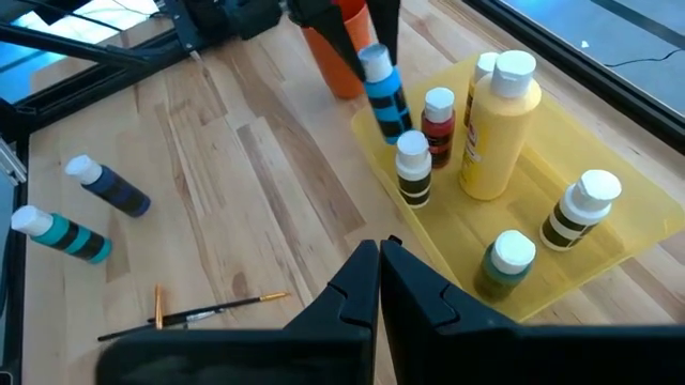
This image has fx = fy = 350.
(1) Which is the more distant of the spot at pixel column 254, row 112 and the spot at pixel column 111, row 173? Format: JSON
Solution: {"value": "spot at pixel column 254, row 112"}
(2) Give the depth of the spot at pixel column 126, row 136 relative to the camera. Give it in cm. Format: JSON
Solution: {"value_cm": 53.3}
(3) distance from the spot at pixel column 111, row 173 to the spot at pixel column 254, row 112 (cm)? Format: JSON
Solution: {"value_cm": 19.8}
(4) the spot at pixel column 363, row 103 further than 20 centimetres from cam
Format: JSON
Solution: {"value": true}
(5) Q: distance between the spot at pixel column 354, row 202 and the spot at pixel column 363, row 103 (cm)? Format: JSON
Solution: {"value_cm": 15.4}
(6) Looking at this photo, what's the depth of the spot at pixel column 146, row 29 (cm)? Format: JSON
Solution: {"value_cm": 67.9}
